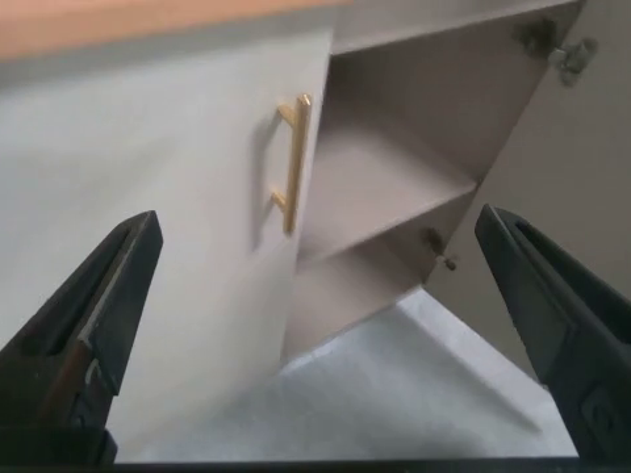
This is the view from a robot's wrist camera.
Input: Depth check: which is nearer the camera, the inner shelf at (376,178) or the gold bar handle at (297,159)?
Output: The gold bar handle
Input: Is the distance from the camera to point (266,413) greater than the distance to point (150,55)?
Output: Yep
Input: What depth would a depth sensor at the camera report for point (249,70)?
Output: ~25.9 centimetres
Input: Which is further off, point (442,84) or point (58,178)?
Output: Point (442,84)
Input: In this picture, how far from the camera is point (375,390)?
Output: ~88.3 centimetres
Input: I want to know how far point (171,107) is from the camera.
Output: ~24.2 centimetres
